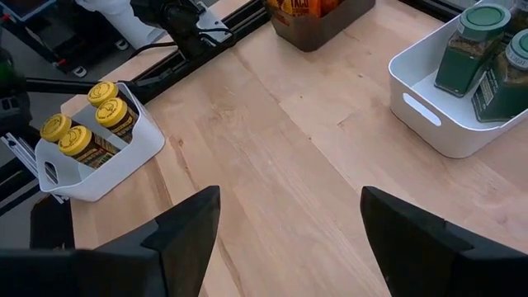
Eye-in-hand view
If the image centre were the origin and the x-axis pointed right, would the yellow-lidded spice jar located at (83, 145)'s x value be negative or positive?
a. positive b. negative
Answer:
b
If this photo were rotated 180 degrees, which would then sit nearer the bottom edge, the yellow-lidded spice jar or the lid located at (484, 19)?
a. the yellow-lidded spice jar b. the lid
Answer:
b
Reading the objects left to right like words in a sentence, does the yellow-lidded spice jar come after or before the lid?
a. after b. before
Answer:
b
